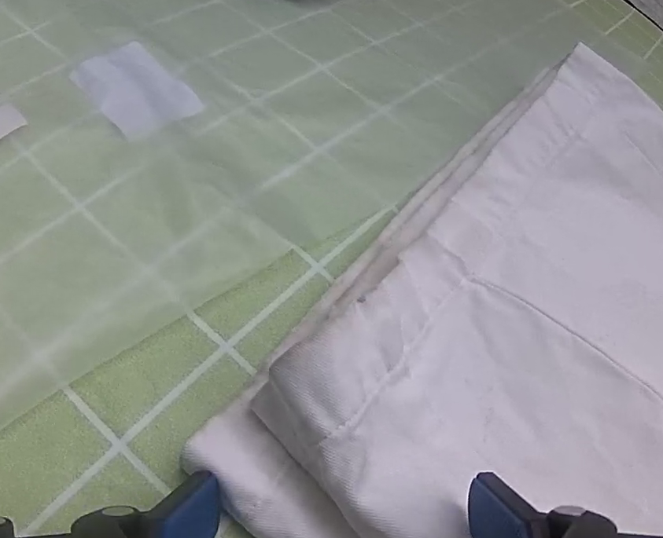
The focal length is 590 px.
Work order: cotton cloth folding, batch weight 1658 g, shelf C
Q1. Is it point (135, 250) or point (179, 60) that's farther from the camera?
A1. That would be point (179, 60).

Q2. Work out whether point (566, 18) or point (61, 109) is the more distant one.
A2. That's point (566, 18).

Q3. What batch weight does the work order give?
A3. 1658 g

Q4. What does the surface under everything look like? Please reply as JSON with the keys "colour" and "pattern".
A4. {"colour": "green", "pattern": "grid of white lines"}

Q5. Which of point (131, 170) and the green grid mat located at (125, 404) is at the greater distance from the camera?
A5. point (131, 170)

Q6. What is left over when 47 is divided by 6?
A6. 5

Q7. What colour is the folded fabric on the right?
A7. The folded fabric is white, or a very pale off-white.

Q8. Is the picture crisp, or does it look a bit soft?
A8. It looks a bit soft, with fine detail slightly smeared.

